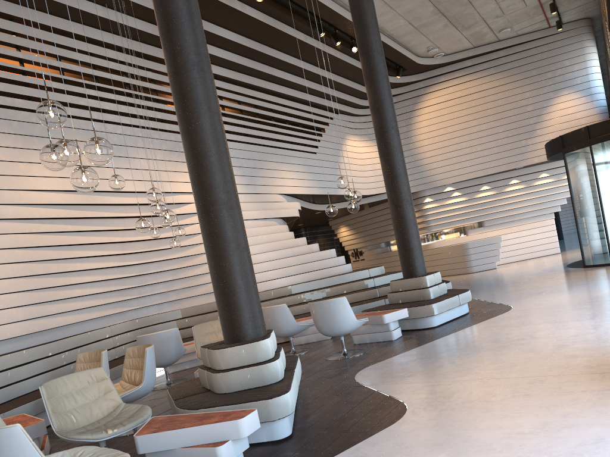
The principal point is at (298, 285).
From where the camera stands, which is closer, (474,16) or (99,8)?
(99,8)

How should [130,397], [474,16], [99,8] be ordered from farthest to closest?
[474,16], [99,8], [130,397]

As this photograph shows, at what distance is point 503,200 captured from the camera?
15.9 m

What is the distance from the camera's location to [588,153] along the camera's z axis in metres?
10.3

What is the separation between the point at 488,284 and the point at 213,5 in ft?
25.4

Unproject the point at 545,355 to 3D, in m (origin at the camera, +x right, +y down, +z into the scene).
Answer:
(2.21, 0.63, 4.72)

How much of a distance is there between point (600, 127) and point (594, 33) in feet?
24.2

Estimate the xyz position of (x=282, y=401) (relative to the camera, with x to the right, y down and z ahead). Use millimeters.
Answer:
(-121, 839, 3789)

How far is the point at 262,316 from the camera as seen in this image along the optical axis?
14.8 ft

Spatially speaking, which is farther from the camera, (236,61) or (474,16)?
(474,16)

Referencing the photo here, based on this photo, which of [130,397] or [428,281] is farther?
[428,281]

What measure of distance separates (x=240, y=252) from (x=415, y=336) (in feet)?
11.4

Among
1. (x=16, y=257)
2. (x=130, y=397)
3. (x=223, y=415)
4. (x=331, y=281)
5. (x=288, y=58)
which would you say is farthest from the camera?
(x=288, y=58)

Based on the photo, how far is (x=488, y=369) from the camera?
4628 mm

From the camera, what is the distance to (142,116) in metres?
8.61

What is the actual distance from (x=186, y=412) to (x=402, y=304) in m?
4.62

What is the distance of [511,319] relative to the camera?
6.78 m

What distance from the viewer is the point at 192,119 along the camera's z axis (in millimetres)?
4305

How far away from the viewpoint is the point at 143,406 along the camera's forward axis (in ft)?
13.5

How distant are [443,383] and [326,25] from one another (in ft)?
29.9

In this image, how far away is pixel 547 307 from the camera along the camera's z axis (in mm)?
7114

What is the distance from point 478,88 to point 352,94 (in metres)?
3.60

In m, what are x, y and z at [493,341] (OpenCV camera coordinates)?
(2.11, 0.62, 5.71)
